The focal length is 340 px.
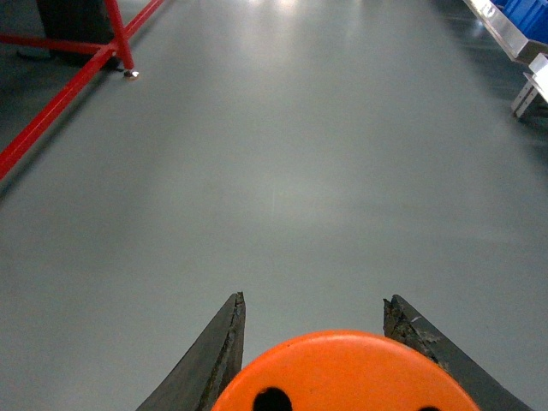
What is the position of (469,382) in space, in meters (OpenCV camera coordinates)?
(0.039, 0.034, 0.069)

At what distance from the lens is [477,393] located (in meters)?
0.066

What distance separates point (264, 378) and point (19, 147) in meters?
1.552

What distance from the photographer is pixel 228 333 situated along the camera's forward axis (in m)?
0.087

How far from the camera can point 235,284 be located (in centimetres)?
112.3

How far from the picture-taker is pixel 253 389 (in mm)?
77

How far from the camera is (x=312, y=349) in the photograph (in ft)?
0.203

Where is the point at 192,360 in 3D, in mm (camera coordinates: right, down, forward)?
(-20, 34, 80)

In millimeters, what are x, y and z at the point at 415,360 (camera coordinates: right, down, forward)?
(26, 28, 65)

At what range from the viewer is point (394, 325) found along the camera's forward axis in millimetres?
71

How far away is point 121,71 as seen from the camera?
6.293 ft

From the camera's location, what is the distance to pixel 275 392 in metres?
0.059

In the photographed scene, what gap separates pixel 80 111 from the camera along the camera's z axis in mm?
1655
